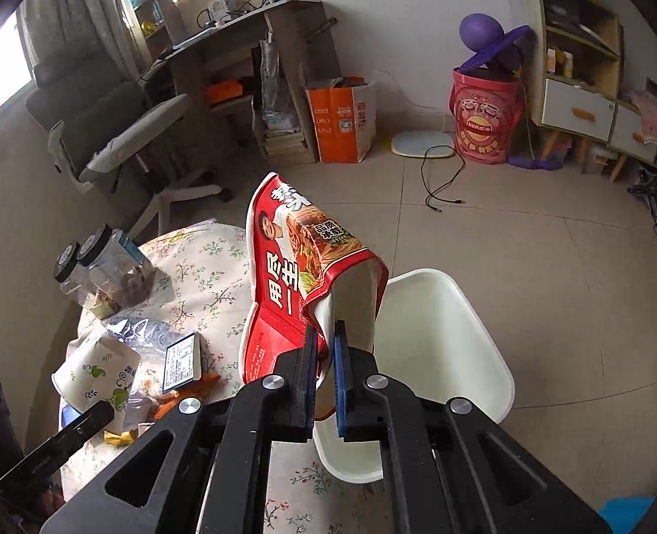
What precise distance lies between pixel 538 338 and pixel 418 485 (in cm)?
65.2

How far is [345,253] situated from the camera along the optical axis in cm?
10.8

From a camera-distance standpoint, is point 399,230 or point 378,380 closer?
point 378,380

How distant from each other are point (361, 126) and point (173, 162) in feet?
3.354

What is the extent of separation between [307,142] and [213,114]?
0.622 meters

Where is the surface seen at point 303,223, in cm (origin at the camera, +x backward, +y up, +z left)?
(-12.0, 2.0, 1.1)

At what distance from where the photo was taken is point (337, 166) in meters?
1.061

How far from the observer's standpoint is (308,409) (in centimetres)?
7.2

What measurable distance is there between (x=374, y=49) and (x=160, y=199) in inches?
45.33

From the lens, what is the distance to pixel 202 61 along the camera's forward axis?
1012 millimetres

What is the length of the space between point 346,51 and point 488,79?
2.034ft

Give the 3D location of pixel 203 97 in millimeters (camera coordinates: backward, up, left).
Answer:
(-1100, 893, 660)

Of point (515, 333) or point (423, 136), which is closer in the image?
point (515, 333)

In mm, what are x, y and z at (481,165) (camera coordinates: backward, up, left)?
(-878, 396, -601)

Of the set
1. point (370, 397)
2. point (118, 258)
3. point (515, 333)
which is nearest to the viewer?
point (370, 397)

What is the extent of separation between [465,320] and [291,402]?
291 mm

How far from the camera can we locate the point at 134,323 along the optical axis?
0.360 meters

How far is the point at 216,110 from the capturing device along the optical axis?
1152mm

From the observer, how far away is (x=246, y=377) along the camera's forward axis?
0.167 metres

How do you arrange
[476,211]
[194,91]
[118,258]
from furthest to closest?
[194,91] > [476,211] > [118,258]

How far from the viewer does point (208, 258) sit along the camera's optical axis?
0.473m

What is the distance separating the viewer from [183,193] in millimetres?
1043

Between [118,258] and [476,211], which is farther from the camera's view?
[476,211]
